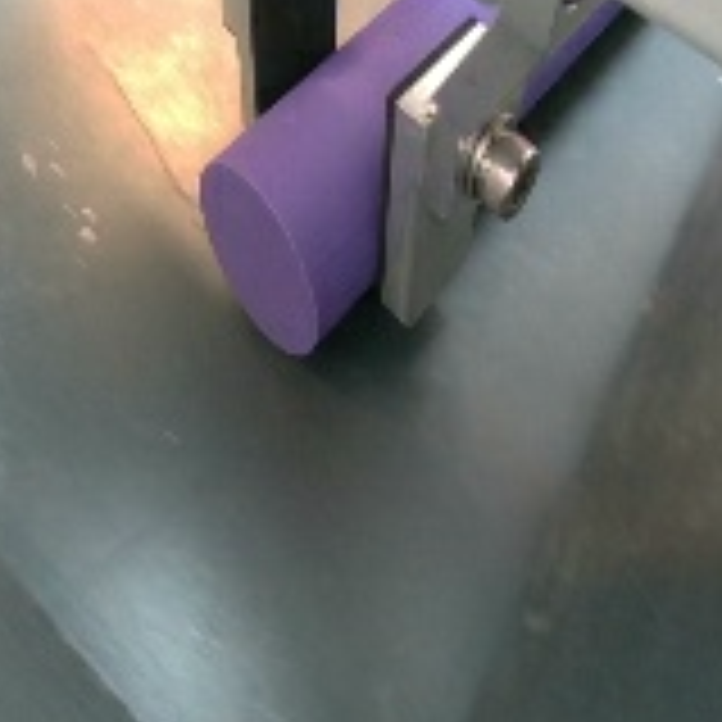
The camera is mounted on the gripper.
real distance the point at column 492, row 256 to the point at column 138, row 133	3.4 inches
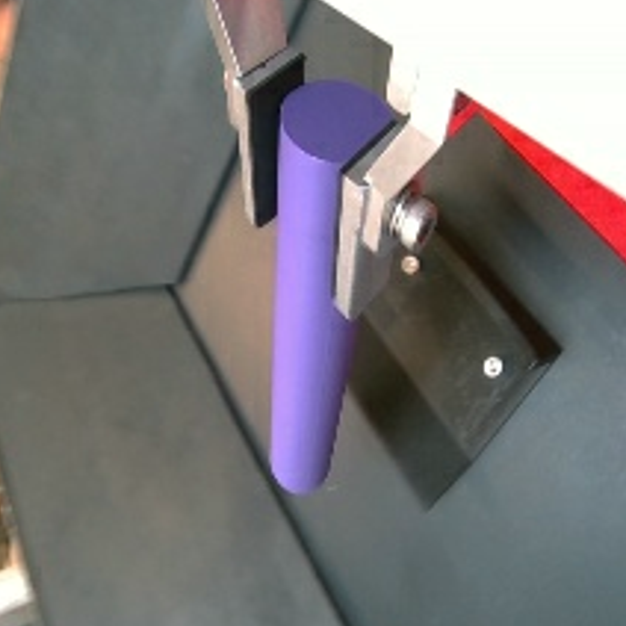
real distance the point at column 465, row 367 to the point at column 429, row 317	1.4 inches
